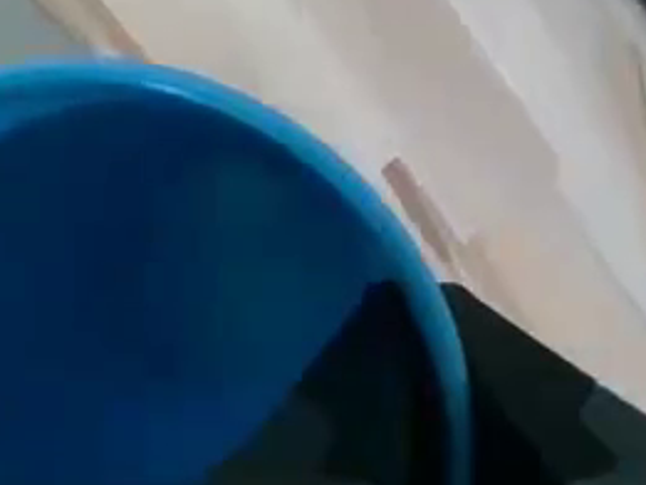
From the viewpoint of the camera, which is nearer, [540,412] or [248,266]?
[540,412]

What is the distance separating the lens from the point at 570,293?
0.929 ft

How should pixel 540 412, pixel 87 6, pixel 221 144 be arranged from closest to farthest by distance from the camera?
pixel 540 412
pixel 221 144
pixel 87 6

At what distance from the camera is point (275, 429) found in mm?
67

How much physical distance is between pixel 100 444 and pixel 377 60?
16.5 centimetres

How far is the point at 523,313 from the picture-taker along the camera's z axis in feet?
0.927

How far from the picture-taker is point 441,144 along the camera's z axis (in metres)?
0.266

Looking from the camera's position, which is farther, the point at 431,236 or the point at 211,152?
the point at 431,236

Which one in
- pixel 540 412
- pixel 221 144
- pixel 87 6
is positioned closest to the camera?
pixel 540 412

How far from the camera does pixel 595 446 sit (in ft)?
0.208

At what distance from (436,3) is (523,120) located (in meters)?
0.049

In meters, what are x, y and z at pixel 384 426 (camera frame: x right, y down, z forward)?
(0.005, 0.015, 0.068)

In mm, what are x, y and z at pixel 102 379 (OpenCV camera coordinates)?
(-36, 22, 133)

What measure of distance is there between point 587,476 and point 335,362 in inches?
1.12

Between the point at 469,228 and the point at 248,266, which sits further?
the point at 469,228

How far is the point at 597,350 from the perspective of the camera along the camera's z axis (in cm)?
28.9

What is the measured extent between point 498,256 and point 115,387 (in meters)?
0.173

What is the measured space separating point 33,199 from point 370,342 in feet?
0.204

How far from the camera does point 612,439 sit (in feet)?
0.213

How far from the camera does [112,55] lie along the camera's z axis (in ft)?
0.812

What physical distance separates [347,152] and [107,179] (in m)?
0.147

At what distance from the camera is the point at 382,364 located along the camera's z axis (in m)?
0.079

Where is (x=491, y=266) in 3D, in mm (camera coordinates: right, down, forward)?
(59, 8, 277)
